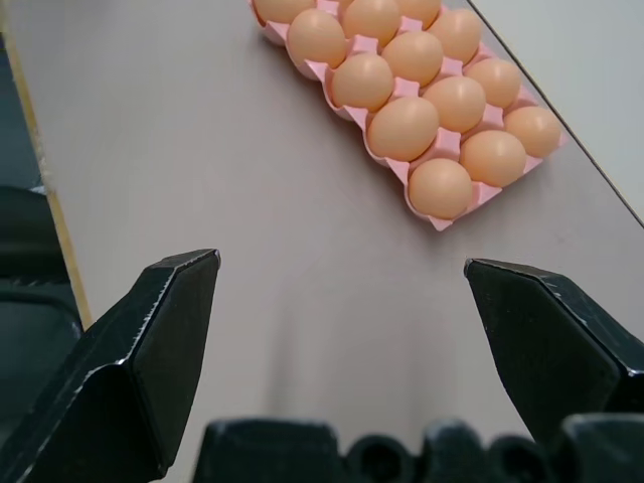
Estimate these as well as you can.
Operator: Figure out whether point [228, 49] or point [329, 201] is nearer the camera.
Robot: point [329, 201]
Operator: Figure out whether point [229, 162] or point [303, 391] is nearer the camera.
Robot: point [303, 391]
Operator: Figure out whether point [133, 444] or point [468, 31] is nearer the camera.
Robot: point [133, 444]
Operator: What depth would a depth sensor at the camera report for point [260, 337] (centimeters)?
Robot: 22.2cm
Operator: Length of the straight line joining point [468, 31] and point [260, 337] (centimeters)?
Robot: 26.1cm
